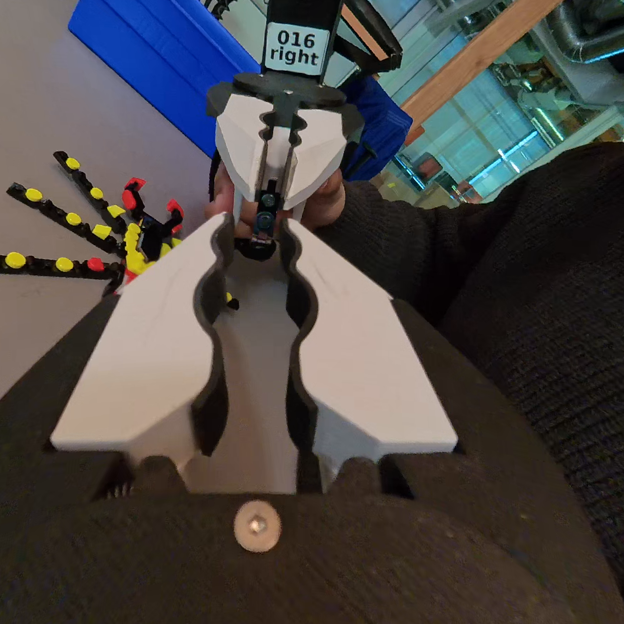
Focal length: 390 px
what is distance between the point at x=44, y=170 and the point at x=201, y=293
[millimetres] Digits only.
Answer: 213
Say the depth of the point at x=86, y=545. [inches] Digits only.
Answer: 2.0
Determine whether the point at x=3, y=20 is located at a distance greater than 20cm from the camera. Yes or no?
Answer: yes
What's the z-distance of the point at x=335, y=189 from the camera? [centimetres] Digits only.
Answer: 26.4
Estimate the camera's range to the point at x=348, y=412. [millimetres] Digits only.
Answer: 73
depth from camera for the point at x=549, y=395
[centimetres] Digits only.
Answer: 22.8
